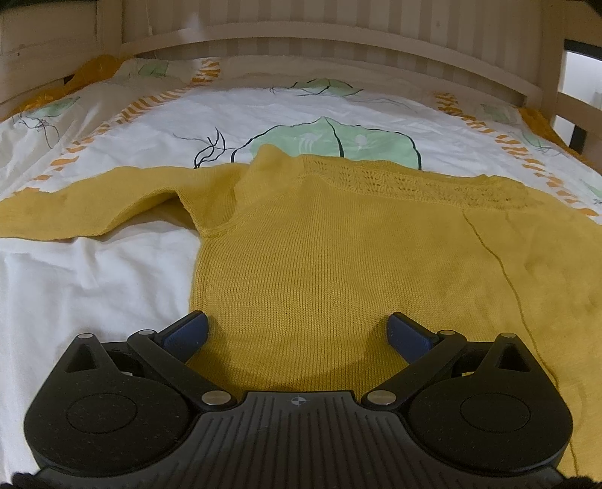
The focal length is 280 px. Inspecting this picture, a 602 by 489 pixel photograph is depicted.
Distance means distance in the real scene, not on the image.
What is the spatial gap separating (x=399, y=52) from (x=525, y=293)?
1004mm

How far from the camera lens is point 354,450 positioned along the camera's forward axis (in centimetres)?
4.4

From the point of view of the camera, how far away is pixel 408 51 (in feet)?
2.426

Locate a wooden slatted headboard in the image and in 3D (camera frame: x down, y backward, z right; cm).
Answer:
[339,41], at (-73.4, -77.3, 14.6)

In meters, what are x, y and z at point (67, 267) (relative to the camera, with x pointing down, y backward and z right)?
(0.011, -0.136, -0.150)

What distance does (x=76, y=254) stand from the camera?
0.146m

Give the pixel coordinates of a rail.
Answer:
(572, 109)

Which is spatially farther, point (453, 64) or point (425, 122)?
point (453, 64)

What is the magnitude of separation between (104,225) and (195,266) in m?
0.086

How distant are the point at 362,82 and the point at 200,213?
0.798 m

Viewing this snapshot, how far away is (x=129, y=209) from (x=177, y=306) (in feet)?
0.264

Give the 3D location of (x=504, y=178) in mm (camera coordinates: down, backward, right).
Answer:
(-90, -267, 256)

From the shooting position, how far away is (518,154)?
394 millimetres

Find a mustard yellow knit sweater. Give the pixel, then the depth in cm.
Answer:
(339, 256), 15.8 cm

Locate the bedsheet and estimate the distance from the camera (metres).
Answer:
(282, 113), 0.439 metres

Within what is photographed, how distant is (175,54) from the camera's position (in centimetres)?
78.8

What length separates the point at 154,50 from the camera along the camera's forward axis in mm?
756

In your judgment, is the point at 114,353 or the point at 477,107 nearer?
the point at 114,353

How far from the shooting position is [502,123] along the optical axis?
592mm

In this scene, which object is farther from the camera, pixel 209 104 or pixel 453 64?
pixel 453 64

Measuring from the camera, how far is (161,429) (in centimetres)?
4.5
